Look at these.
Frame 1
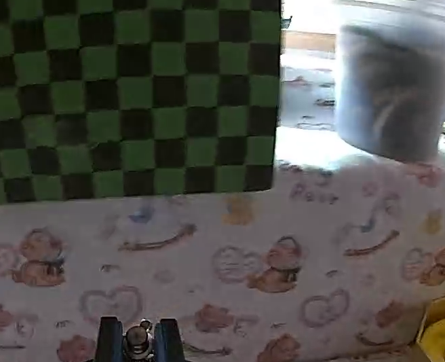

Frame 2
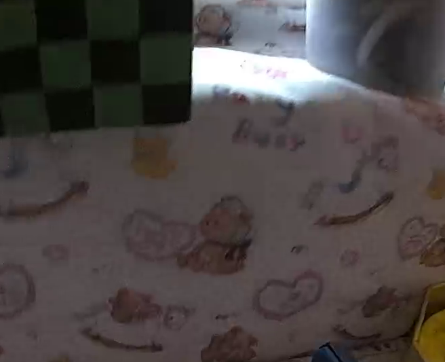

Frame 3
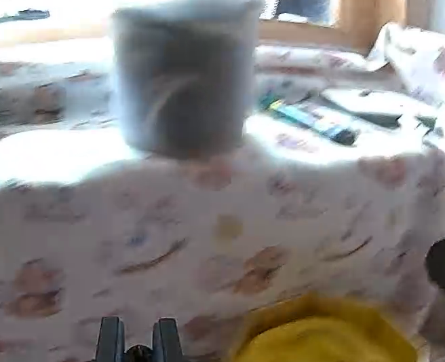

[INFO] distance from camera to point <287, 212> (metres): 0.234
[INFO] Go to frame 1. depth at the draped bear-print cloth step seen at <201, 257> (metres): 0.224
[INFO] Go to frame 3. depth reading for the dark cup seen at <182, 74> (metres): 0.203
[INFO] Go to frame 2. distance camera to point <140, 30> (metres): 0.103
